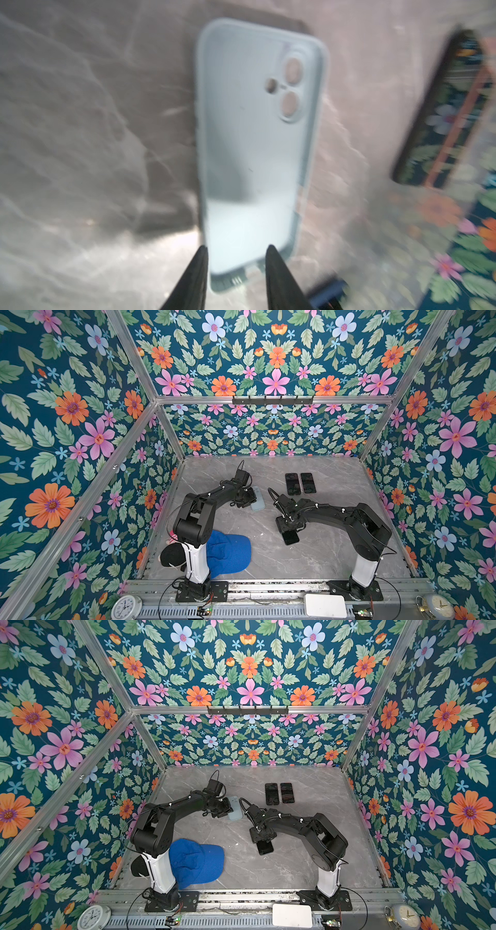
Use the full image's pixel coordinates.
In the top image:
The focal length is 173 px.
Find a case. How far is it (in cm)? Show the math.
Position in the image: (257, 133)
Edges: (224, 291), (266, 26)
Span in pixels = √((266 − 224)² + (291 − 26)²) = 268 px
Physical span ≈ 16.1 cm
Depth = focal length × physical span ÷ span in pixels = 173 × 16.1 ÷ 268 = 10.4 cm
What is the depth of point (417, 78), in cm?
16.3
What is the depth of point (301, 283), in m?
0.177
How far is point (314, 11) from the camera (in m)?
0.098
